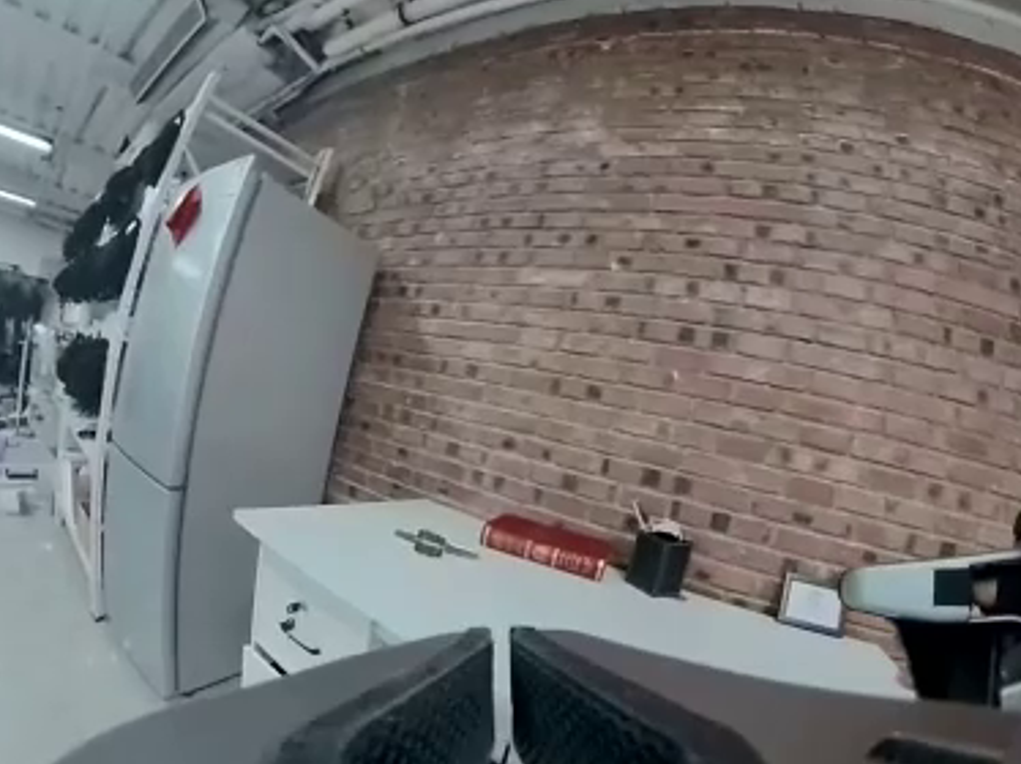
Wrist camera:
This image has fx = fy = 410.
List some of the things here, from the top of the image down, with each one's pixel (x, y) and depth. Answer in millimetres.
- gray refrigerator: [244, 328], 944 mm
- red book: [566, 549], 824 mm
- black pen holder: [659, 560], 759 mm
- white desk: [334, 582], 549 mm
- small photo frame: [812, 607], 693 mm

